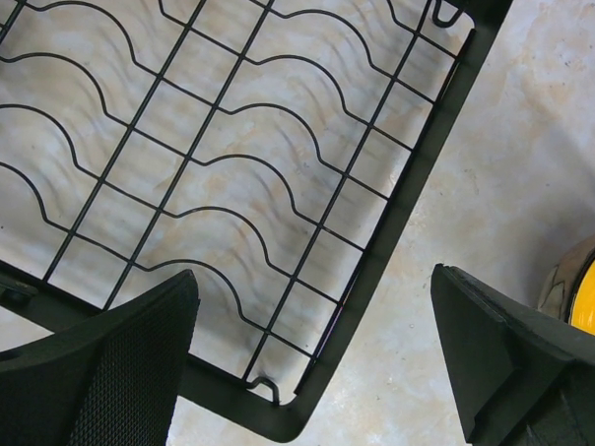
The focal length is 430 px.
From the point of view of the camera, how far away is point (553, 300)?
0.243 meters

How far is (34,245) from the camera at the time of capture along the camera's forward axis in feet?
0.894

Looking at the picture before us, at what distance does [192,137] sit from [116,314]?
0.199 m

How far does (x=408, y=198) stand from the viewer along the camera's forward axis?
24.2cm

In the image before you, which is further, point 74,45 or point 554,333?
point 74,45

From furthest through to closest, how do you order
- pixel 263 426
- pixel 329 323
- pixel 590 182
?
pixel 590 182, pixel 329 323, pixel 263 426

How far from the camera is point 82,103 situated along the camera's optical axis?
0.279m

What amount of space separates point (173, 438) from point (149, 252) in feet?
0.389

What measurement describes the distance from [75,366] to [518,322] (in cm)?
8.9

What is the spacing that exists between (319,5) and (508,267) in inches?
8.91

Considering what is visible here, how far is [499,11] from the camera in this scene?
24.8cm

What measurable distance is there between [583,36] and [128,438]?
379 millimetres

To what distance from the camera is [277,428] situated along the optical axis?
0.699 ft

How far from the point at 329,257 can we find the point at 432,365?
0.103 m

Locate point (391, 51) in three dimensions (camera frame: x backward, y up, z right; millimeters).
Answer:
(-295, 120, 66)

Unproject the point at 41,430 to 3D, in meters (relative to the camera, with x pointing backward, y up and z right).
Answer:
(-0.065, -0.031, -0.038)

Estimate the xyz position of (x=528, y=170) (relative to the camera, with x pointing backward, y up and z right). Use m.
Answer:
(-0.297, 0.038, 0.167)

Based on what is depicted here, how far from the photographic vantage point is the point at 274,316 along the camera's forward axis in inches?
10.93

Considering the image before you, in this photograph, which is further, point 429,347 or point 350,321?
point 429,347

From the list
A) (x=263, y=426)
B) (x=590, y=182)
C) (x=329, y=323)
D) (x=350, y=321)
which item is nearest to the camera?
(x=263, y=426)

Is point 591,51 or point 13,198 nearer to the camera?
point 13,198

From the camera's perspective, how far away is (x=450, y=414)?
0.284m

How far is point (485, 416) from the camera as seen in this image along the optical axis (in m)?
0.102
